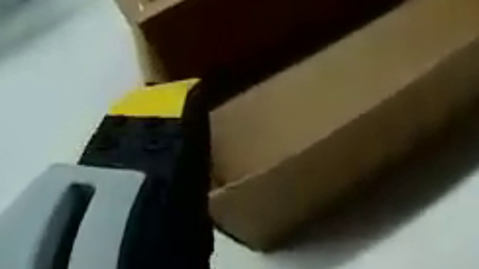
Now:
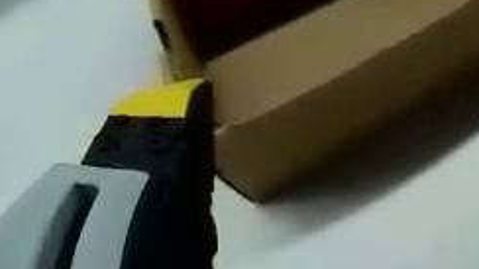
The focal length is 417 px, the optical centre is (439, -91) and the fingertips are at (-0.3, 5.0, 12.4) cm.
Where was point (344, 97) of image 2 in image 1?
[337, 152]
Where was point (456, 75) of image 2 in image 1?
[447, 120]
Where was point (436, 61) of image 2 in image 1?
[427, 110]
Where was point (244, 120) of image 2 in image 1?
[239, 182]
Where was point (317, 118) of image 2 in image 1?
[312, 173]
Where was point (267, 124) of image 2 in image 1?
[264, 179]
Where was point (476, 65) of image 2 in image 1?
[467, 107]
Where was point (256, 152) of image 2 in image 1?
[256, 203]
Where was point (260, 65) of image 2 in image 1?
[250, 121]
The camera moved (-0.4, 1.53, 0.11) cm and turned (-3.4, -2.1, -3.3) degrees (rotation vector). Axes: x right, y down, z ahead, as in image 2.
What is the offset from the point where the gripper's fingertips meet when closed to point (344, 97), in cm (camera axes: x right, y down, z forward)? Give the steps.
Same point in image 1: (337, 152)
Lens distortion: too large to triangulate
Depth by eye ≈ 18.7 cm
Right of the camera ≈ -4.7 cm
Down from the camera ≈ 9.3 cm
Offset = (right, down, depth) - fingertips = (-4.7, 9.3, 18.7) - (-0.3, 5.0, 12.4) = (-4.4, 4.3, 6.3) cm
Is that point where the fingertips would close? no
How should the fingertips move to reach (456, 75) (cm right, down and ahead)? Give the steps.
Same point in image 1: (447, 120)
Lens distortion: too large to triangulate
Depth by eye ≈ 24.8 cm
Right of the camera ≈ 1.0 cm
Down from the camera ≈ 10.5 cm
Offset = (right, down, depth) - fingertips = (1.0, 10.5, 24.8) - (-0.3, 5.0, 12.4) = (1.3, 5.5, 12.4) cm
Is that point where the fingertips would close? no
